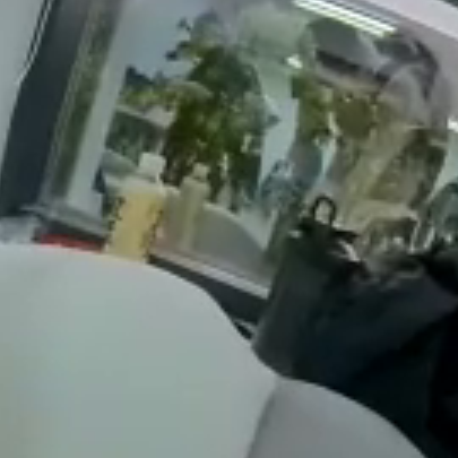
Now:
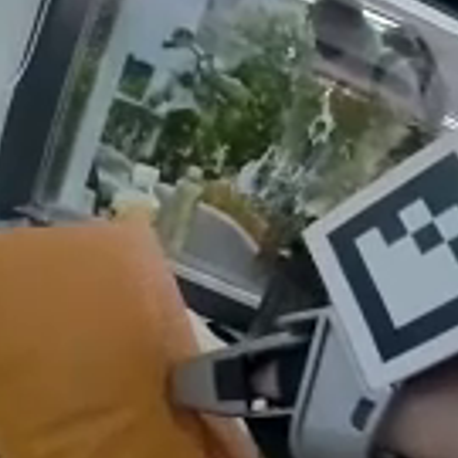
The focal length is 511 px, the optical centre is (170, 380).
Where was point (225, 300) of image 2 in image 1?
[236, 292]
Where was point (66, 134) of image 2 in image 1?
[69, 142]
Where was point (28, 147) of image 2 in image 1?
[33, 152]
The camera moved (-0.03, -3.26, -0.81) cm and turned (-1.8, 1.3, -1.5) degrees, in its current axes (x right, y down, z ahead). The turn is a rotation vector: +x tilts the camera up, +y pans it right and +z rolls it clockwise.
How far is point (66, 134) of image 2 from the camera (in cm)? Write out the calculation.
In image 1: (69, 142)
Lens distortion: too large to triangulate
Depth ≈ 86.9 cm
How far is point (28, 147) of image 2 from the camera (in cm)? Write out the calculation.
In image 1: (33, 152)
Lens distortion: too large to triangulate
Depth ≈ 80.7 cm
